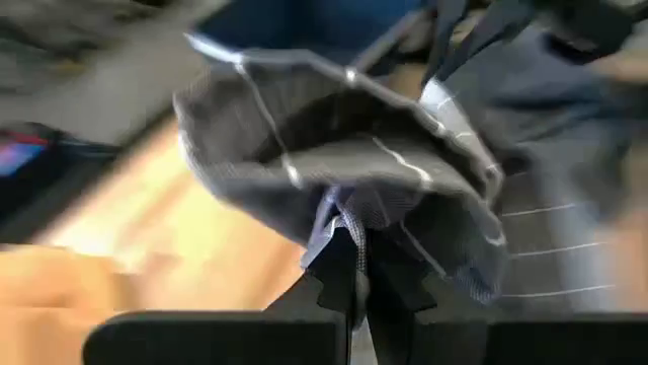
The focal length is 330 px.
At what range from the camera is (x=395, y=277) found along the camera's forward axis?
7.1 cm

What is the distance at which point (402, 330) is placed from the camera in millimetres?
63

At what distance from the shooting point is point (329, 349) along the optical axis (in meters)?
0.035

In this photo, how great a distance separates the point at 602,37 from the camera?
0.691 feet

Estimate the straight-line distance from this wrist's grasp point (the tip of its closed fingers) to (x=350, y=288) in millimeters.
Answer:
43

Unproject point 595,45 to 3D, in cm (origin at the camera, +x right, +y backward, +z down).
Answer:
(18.0, -21.7, -9.4)

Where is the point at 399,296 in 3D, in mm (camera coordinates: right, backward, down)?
(14, -65, 22)

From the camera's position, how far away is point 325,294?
6.3 centimetres

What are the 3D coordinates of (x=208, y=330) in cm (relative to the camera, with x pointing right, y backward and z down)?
(-1.3, -3.5, 1.5)

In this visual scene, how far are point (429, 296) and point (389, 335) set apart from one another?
0.052 ft

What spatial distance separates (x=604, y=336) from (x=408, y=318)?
0.099 ft

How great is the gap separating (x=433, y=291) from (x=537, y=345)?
0.096ft

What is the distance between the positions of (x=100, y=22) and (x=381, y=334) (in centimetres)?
313.1

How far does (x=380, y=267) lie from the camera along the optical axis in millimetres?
77

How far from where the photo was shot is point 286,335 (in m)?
0.035

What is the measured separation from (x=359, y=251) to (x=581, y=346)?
56 mm

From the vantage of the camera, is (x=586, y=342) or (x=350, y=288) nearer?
(x=586, y=342)

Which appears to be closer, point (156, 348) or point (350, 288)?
point (156, 348)

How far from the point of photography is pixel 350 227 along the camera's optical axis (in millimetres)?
95

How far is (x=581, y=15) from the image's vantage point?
21.0 centimetres

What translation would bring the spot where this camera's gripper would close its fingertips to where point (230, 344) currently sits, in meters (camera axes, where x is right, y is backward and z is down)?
(-0.021, 0.074, -0.002)
